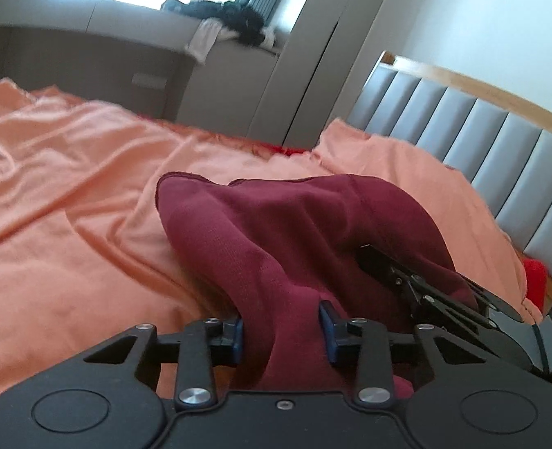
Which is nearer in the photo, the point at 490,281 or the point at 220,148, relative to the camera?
the point at 490,281

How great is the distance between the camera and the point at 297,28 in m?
1.63

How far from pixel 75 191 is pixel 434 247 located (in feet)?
1.19

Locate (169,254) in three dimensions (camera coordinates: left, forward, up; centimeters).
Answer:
(9.1, 24.8, -2.5)

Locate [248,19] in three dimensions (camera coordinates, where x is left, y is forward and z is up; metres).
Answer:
(0.173, 1.516, 1.219)

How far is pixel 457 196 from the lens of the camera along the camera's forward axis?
24.17 inches

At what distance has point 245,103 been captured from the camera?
1782 mm

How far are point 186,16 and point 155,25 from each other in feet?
0.58

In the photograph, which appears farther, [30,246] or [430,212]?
[430,212]

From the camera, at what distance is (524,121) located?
0.81 meters

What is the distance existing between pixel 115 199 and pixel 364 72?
1.99m

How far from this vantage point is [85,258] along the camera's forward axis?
21.3 centimetres

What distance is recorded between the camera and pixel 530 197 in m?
0.78

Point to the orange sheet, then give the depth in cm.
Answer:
[57, 197], 27.1 cm

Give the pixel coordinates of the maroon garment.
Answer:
(282,230)

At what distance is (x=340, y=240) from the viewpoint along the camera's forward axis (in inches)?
8.06

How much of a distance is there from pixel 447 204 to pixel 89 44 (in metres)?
2.24

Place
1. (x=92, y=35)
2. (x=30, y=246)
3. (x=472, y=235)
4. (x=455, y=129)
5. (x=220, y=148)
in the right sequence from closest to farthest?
(x=30, y=246), (x=472, y=235), (x=220, y=148), (x=455, y=129), (x=92, y=35)

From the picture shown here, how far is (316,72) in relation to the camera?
1856mm
